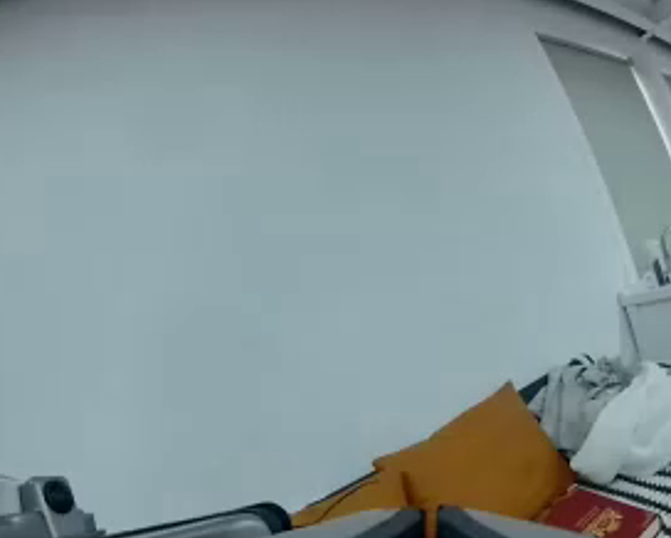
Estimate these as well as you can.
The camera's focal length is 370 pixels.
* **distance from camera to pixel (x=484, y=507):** 786 millimeters.
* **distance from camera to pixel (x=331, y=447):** 986 millimeters.
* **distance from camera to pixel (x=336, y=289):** 1135 millimeters.
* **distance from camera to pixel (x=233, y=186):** 1156 millimeters.
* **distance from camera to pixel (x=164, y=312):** 1004 millimeters.
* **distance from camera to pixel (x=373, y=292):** 1160 millimeters.
